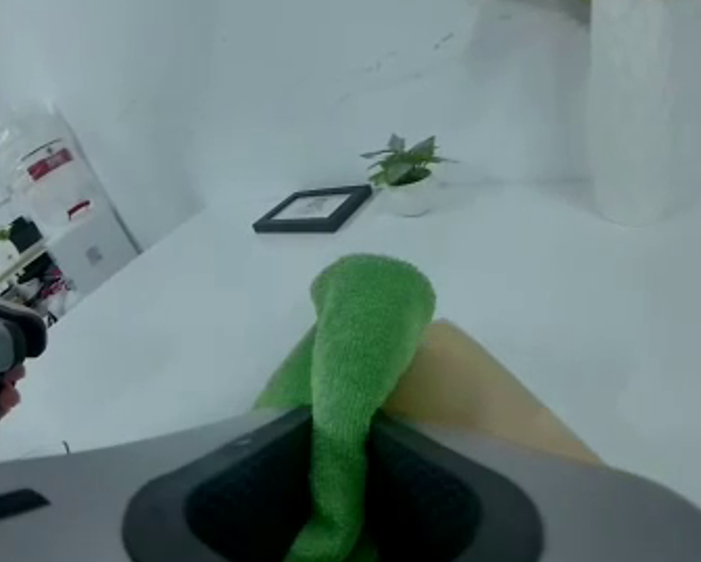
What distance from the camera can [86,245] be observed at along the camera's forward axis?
1075 millimetres

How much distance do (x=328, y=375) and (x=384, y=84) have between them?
373mm

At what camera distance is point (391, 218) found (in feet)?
1.224

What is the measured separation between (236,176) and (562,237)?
1.870 ft

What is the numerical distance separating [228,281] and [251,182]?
28.3cm

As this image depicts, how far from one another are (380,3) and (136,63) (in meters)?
0.594

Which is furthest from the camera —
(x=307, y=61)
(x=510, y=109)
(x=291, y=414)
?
(x=307, y=61)

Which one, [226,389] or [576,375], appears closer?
[576,375]

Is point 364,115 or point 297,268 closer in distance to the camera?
point 297,268

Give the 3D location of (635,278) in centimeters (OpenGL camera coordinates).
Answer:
(21.2, -0.3, -18.9)

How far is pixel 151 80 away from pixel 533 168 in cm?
75.0

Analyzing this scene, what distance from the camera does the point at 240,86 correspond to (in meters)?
0.448

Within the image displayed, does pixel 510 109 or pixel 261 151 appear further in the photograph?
pixel 261 151

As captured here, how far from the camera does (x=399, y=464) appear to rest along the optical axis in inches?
3.21

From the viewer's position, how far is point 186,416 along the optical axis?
0.229m

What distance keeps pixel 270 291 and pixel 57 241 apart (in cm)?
128.5

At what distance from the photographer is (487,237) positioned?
28.6cm

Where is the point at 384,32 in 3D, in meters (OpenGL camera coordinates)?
(0.042, 0.291, -0.305)

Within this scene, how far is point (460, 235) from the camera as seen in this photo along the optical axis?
30.3 cm

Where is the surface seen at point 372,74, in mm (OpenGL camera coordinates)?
(28, 259, -346)

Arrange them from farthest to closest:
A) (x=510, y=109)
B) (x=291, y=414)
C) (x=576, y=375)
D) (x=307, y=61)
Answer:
(x=307, y=61), (x=510, y=109), (x=576, y=375), (x=291, y=414)

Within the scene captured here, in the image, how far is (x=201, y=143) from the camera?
0.584 metres

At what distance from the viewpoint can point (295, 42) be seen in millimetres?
360
